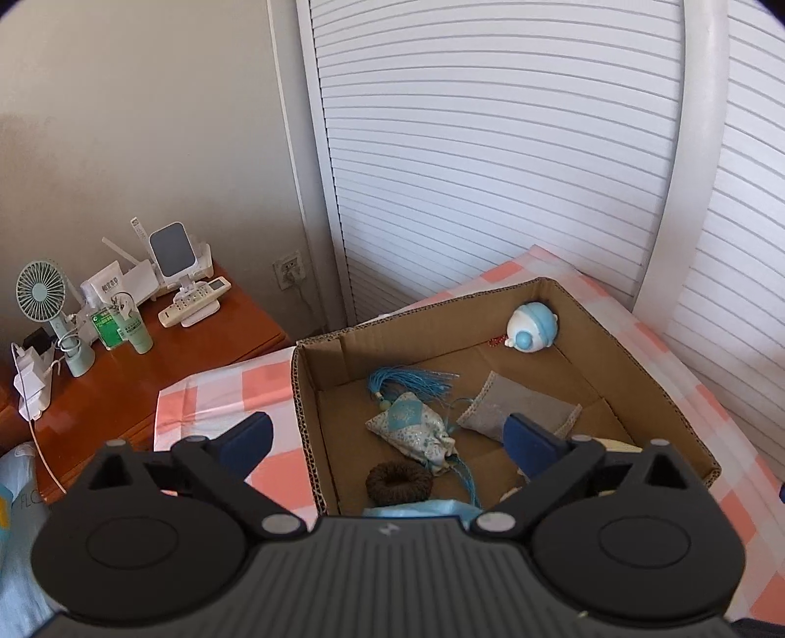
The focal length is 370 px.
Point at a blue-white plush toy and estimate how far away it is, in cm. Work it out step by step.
Pixel: (533, 326)
Endpoints: (528, 352), (536, 302)
Size in pixels = √((536 − 528)² + (352 − 302)²) = 51 px
Real size ≈ 4.7 cm
Depth = focal length × real size / size in pixels = 370 × 4.7 / 51 = 34.1 cm
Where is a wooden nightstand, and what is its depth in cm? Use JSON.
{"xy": [93, 408], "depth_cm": 41.4}
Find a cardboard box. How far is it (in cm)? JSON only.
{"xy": [587, 368], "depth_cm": 30.3}
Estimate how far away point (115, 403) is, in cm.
42.0
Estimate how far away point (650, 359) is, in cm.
32.4
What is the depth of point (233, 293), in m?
0.59
